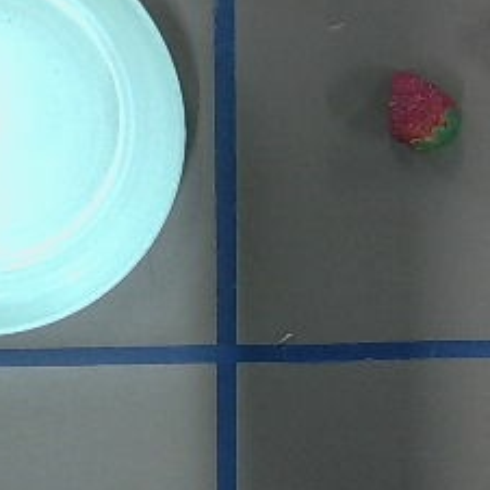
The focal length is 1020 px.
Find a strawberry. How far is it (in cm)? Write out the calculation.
Pixel: (426, 120)
Endpoints: (423, 79), (423, 150)
Size in the image = 150 - 79 = 71 px
Real size: about 3.2 cm
Depth = focal length * real size / size in the image = 1020 * 3.2 / 71 = 46.0 cm
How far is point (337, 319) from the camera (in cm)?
50.2
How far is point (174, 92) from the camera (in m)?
0.450
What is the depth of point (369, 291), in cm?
49.7
